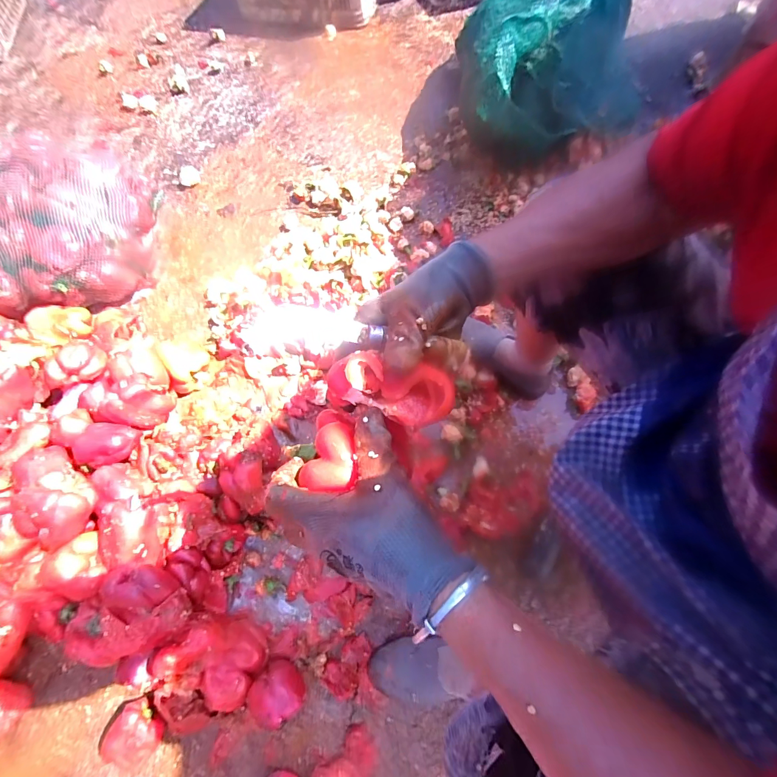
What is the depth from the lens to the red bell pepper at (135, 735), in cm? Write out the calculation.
Edge pixels: (149, 697), (101, 758)
True size parallel to the image plane ≈ 11.8 cm
Apparent size = sqrt((149 - 101)^2 + (758 - 697)^2) = 78 px
Focal length ≈ 380 px
Distance = focal length * true size / apparent size = 380 * 11.8 / 78 = 57.5 cm
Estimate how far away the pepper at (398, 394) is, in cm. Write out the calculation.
Edge pixels: (327, 375), (455, 402)
True size parallel to the image plane ≈ 10.0 cm
Apparent size = sqrt((455 - 327)^2 + (402 - 375)^2) = 131 px
Distance = focal length * true size / apparent size = 380 * 10.0 / 131 = 29.0 cm
